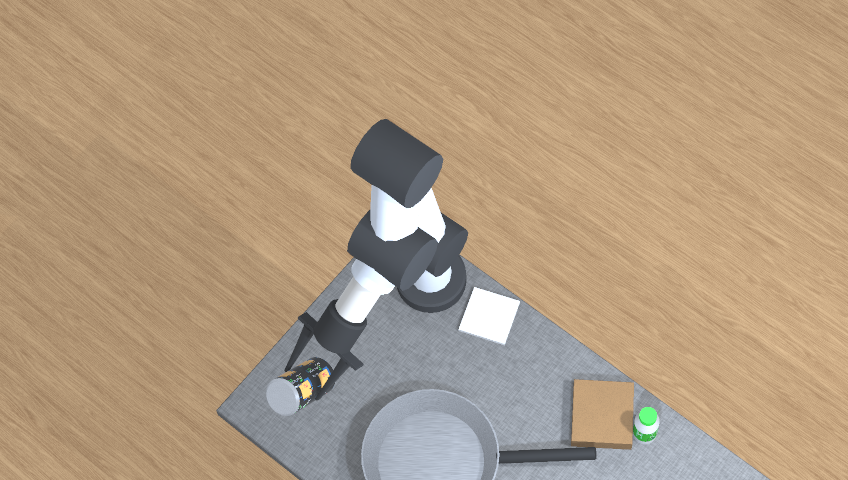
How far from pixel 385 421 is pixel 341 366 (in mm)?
257

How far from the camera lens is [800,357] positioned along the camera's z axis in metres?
4.18

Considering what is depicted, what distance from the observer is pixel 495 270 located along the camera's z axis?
4.31 m

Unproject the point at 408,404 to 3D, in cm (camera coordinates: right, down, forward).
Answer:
(-2.7, 29.1, 324.6)

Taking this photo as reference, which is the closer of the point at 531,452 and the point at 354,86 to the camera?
the point at 531,452

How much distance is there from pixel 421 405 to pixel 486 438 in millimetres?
131

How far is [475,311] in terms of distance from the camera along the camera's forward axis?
3334mm

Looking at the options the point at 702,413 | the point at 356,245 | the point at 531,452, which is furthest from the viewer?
the point at 702,413

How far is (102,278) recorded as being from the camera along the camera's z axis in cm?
434.2

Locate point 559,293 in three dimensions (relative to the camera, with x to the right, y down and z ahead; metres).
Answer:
(0.315, 0.124, 4.275)

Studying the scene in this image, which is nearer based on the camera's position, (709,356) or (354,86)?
(709,356)

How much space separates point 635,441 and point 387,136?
785 millimetres

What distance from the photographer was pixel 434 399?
3.25 metres

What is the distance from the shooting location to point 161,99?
4536 mm

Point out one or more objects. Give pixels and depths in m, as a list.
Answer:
- bottle [646,426]: 3.155 m
- can [298,386]: 3.026 m

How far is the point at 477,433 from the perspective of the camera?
3236 mm

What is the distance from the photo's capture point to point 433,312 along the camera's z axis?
3.34 m

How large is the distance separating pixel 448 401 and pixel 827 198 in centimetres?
148.2
